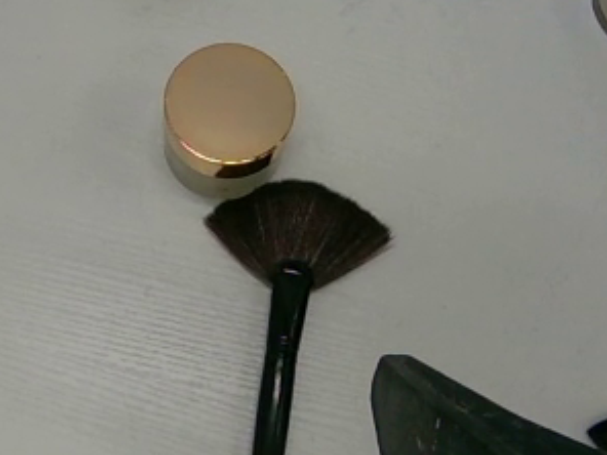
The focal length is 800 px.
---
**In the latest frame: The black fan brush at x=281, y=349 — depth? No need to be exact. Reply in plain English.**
About 34 centimeters from the camera.

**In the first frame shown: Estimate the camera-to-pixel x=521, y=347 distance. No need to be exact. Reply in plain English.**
37 centimeters or so.

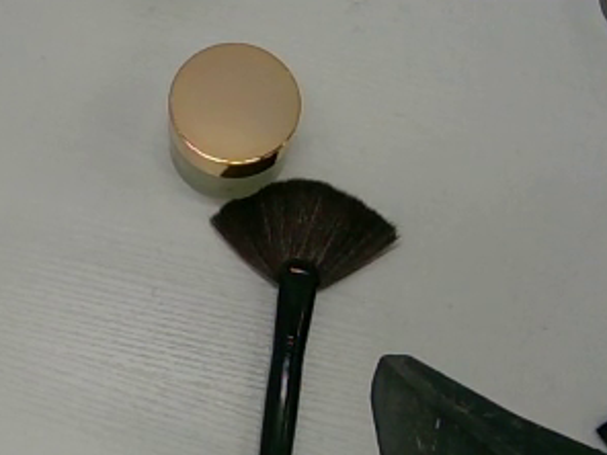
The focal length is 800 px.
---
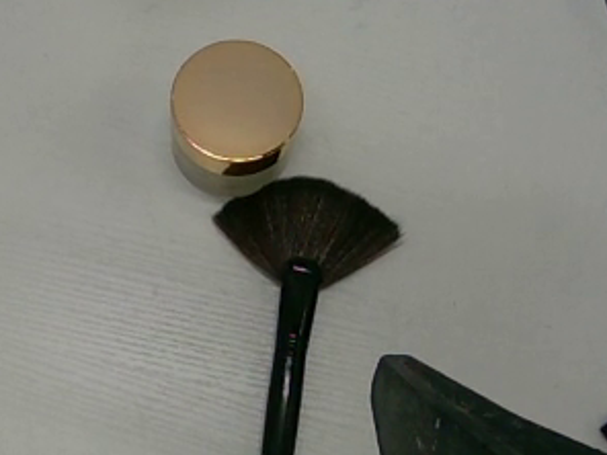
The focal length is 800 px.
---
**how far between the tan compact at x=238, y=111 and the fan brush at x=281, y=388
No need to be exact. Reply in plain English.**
Roughly 12 centimeters in a straight line.

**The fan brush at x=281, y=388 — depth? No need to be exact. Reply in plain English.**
Close to 34 centimeters.

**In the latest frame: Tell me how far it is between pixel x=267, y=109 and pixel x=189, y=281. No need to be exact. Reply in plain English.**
Straight line: 8 centimeters.

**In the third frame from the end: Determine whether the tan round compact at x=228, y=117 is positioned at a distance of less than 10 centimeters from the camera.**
No.

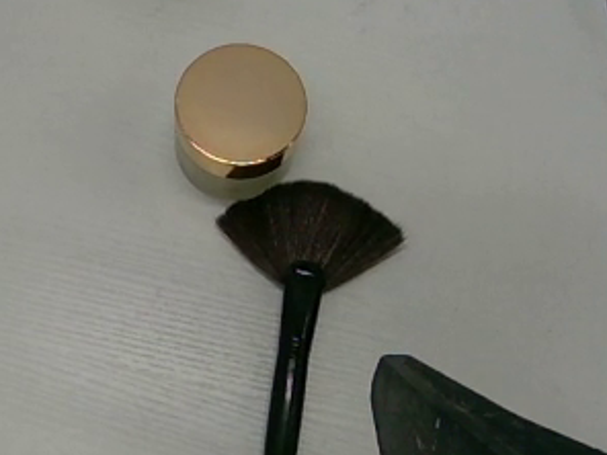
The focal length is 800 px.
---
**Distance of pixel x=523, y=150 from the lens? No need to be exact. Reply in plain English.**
Around 39 centimeters.

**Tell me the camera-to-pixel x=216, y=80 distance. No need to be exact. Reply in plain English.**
Maybe 33 centimeters.

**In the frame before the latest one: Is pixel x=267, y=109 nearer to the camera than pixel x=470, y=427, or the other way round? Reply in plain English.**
Pixel x=470, y=427, I think.

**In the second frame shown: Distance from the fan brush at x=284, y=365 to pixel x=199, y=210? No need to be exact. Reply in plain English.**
Looks like 8 centimeters.

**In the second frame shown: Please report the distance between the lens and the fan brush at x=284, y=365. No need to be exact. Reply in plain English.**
34 centimeters, roughly.

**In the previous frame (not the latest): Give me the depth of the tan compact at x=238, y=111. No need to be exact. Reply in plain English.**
The camera is 33 centimeters from the tan compact at x=238, y=111.

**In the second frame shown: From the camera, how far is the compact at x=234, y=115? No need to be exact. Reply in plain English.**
Approximately 33 centimeters.

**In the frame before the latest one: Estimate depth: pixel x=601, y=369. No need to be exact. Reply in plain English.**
Somewhere near 37 centimeters.

